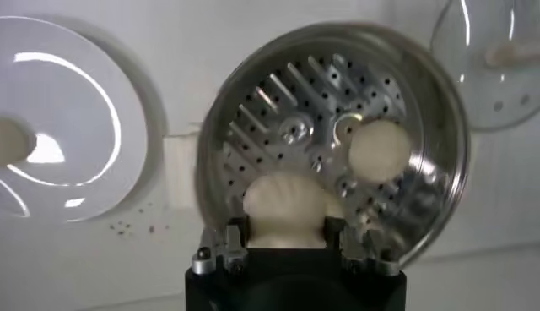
I'd like the distance from the camera to pixel 365,150.
~33.9 centimeters
how about pixel 459,188, is it farther than 80 centimeters from the camera
True or false?
false
How far does the camera sit from pixel 449,230?
~60.4 centimeters
